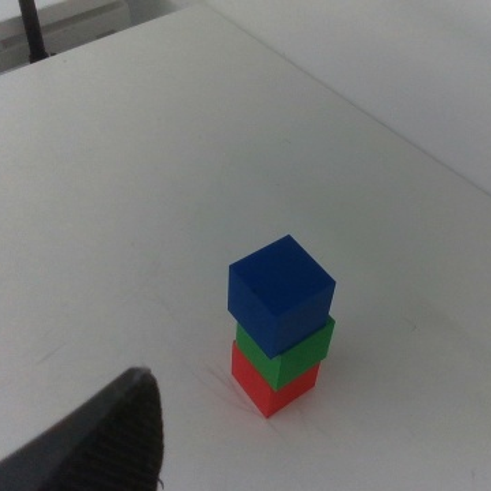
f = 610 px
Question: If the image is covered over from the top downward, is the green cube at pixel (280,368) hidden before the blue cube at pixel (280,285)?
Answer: no

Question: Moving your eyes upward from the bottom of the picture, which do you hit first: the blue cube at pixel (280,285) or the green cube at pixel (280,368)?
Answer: the green cube

